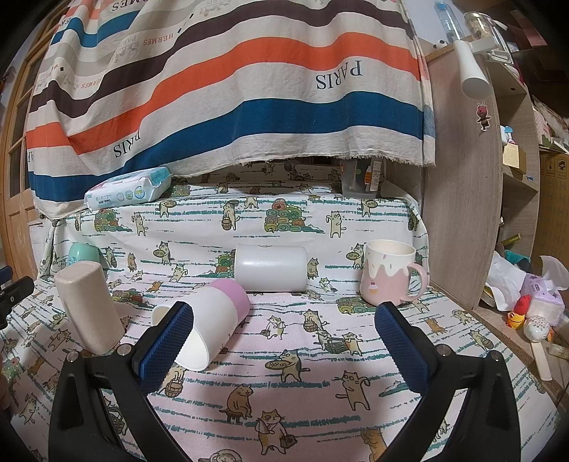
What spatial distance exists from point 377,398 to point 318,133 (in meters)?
0.432

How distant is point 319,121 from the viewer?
0.380 meters

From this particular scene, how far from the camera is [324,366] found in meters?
0.202

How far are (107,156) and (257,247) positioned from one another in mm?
478

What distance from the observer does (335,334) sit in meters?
0.261

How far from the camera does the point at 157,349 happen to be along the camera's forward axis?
6.5cm

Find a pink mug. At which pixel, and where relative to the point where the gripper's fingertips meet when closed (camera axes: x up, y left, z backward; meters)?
(389, 272), offset (-0.011, -0.151, -0.160)

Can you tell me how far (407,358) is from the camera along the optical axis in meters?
0.068

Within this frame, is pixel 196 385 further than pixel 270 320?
No

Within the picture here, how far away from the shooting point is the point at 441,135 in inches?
12.56

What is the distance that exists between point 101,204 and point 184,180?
22.0cm

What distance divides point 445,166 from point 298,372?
1.428 feet

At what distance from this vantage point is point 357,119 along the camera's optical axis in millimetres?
313

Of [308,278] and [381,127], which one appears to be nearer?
[381,127]

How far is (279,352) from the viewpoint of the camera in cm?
22.8

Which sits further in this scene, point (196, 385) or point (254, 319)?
point (254, 319)

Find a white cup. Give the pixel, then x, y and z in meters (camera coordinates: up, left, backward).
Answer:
[270,268], at (-0.044, 0.021, -0.330)

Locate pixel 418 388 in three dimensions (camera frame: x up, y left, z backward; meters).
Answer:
(-0.055, -0.049, -0.055)

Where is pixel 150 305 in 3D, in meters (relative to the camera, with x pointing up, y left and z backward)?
(-0.107, 0.219, -0.298)
